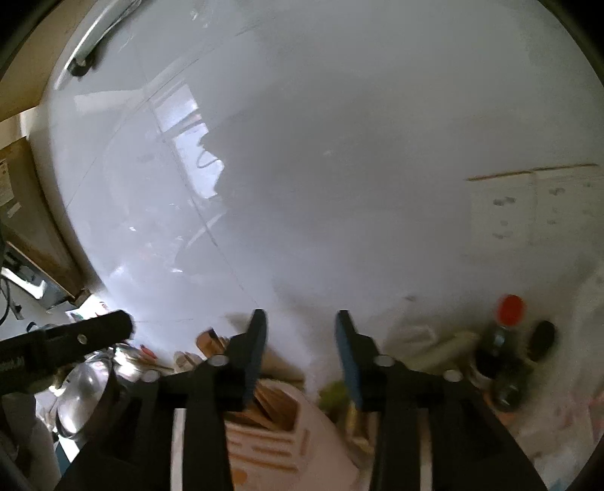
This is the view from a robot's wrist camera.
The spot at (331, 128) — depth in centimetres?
17.1 cm
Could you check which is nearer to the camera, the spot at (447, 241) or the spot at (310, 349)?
the spot at (447, 241)
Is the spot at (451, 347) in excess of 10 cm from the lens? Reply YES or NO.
YES
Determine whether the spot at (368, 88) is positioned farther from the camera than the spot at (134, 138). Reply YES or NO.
NO
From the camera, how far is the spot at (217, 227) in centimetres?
24.4 cm
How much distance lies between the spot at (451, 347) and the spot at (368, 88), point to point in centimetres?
32.7 cm
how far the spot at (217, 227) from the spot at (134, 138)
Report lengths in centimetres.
15.9 cm
